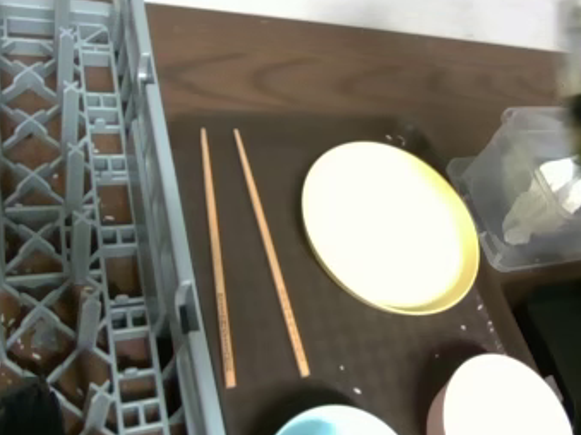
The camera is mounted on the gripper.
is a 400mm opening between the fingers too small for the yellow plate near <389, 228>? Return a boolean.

False

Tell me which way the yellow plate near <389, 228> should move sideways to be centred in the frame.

left

